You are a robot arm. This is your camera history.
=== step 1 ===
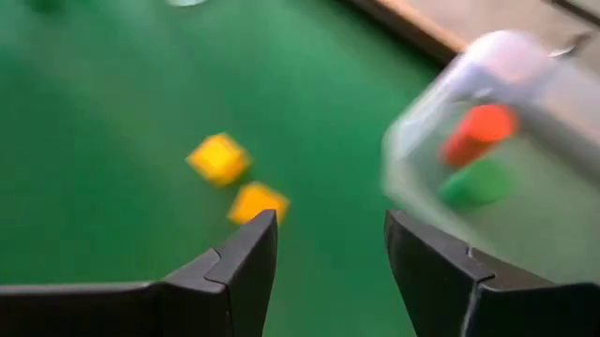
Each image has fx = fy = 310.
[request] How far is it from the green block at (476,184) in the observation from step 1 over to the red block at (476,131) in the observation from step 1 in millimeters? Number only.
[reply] 56
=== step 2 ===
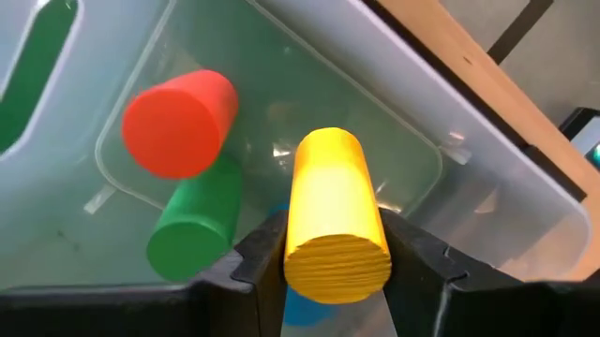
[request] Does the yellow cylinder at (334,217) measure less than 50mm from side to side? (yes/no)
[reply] yes
